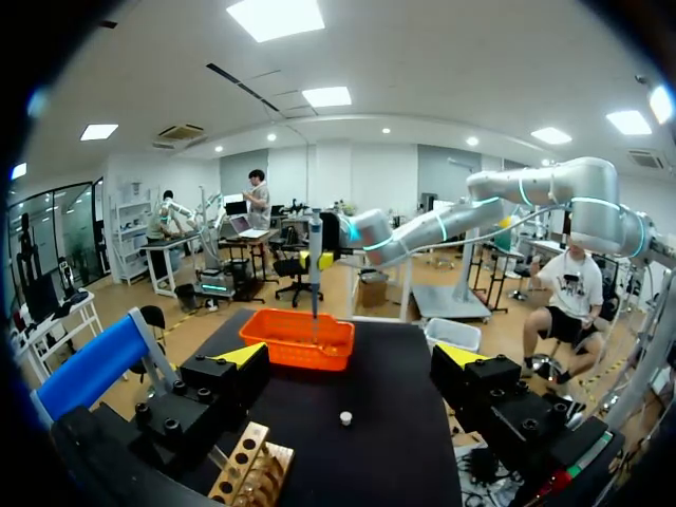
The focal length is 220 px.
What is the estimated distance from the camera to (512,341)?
5.403 feet

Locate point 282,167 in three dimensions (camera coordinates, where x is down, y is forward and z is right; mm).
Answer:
(-2433, 5113, -1661)

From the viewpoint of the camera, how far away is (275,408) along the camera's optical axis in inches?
15.50

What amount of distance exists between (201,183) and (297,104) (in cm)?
383.3

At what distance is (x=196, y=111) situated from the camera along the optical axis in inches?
82.28

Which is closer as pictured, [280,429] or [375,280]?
[280,429]

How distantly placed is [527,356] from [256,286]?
312.2 cm

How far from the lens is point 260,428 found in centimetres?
26.8

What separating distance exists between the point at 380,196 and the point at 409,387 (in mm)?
4979

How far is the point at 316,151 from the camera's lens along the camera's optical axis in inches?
194.52

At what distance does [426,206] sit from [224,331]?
5.083 metres

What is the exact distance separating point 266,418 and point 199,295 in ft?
8.964

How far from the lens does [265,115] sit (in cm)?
293.9

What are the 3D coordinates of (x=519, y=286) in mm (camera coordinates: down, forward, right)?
(343, 2647, 2559)

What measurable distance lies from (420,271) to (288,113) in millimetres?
3427

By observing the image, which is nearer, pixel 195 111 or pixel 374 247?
pixel 374 247

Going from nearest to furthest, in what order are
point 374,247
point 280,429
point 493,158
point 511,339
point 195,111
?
point 280,429 < point 374,247 < point 511,339 < point 195,111 < point 493,158

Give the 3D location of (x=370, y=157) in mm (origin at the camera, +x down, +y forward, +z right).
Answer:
(-2470, 4800, 504)

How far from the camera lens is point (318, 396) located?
0.440 metres

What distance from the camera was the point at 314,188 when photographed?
5.212m

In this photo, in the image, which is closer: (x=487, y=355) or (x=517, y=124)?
(x=487, y=355)

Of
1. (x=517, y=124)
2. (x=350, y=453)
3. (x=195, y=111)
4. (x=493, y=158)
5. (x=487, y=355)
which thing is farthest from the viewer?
(x=493, y=158)

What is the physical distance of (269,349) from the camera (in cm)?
51.1
